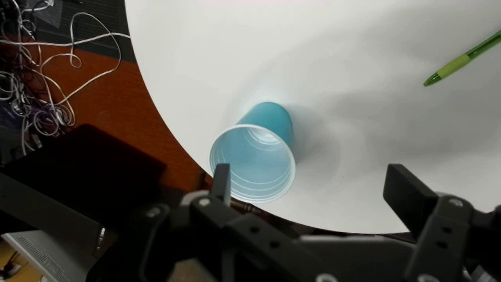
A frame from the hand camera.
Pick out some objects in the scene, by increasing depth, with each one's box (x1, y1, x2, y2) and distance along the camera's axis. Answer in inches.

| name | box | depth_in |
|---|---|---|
| green pen | [424, 30, 501, 86] | 12.4 |
| blue plastic cup | [209, 102, 296, 203] | 16.3 |
| gray electronic device | [2, 230, 97, 282] | 50.5 |
| white cable | [0, 71, 19, 94] | 54.3 |
| white cable | [11, 96, 32, 117] | 57.0 |

